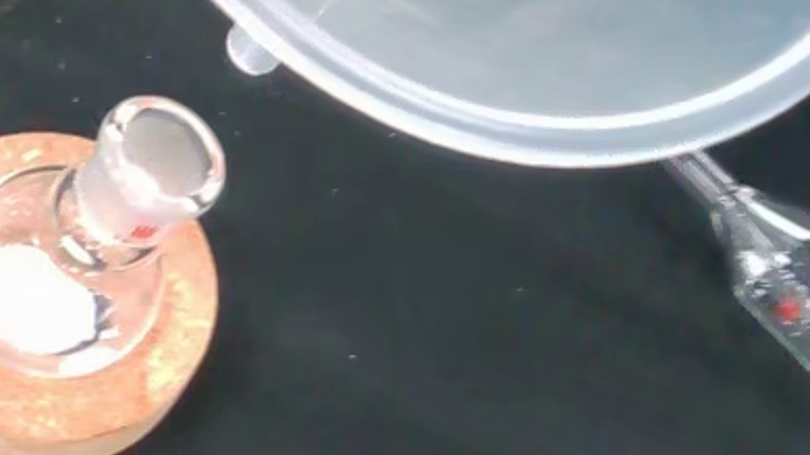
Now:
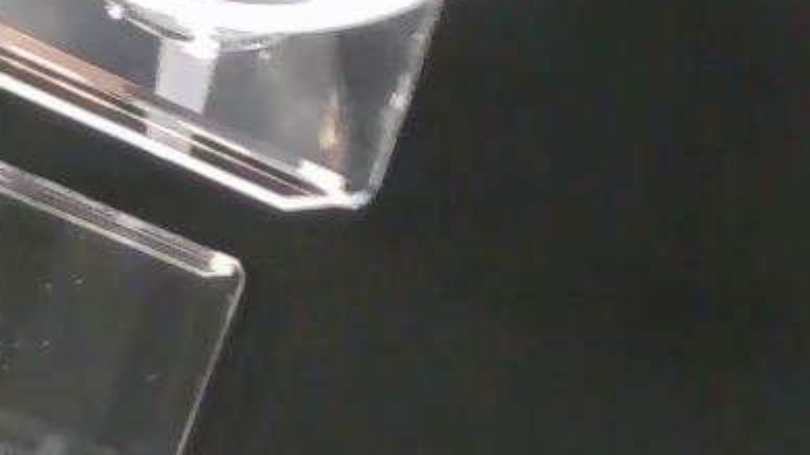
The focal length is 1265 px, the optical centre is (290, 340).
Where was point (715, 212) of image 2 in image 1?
out of view
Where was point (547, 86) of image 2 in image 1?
out of view
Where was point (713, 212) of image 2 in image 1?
out of view
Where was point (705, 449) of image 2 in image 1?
out of view
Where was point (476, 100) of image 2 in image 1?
out of view
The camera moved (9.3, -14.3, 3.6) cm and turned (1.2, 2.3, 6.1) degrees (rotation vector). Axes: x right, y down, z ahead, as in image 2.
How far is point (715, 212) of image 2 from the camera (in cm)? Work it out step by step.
Same point in image 1: out of view, so can't triangulate
Depth by eye ≈ 48.0 cm
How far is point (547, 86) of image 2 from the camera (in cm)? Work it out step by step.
Same point in image 1: out of view, so can't triangulate
Depth by eye ≈ 48.1 cm
